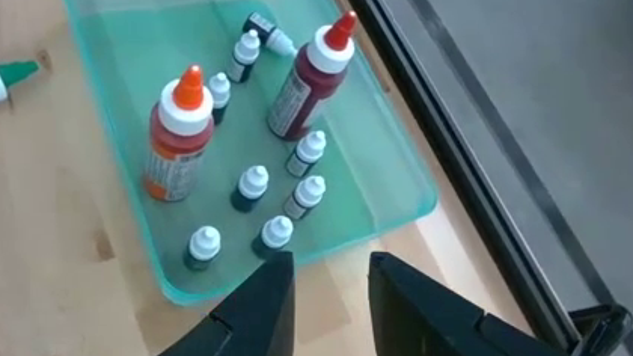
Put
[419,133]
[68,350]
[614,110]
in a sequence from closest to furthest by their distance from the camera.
[68,350] < [419,133] < [614,110]

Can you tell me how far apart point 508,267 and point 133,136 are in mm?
305

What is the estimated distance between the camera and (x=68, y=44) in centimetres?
35.3

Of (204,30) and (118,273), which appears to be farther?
(204,30)

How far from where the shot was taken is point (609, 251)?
5.638ft

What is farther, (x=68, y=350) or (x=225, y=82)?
(x=225, y=82)

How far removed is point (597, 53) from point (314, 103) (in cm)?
233.6

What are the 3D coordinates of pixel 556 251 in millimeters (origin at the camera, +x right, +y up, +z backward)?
(786, -241, -1630)

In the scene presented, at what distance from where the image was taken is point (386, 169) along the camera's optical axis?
370 millimetres

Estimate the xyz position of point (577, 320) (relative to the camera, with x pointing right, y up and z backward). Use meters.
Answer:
(0.211, -0.115, -0.399)

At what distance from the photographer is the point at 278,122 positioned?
0.37 m

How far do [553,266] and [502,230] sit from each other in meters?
1.37

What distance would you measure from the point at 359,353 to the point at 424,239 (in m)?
0.11

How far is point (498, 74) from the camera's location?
1.94m

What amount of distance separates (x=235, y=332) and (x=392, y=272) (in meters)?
0.04

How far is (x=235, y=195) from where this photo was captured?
1.088 feet

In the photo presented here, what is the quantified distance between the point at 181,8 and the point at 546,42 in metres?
2.11

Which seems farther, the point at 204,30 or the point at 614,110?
the point at 614,110

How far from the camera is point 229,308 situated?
3.02 inches

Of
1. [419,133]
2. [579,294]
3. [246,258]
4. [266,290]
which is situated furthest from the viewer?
[579,294]

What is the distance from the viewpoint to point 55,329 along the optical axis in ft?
0.88

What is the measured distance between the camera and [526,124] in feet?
6.12

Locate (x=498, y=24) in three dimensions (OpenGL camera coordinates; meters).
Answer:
(0.751, 0.634, -2.092)
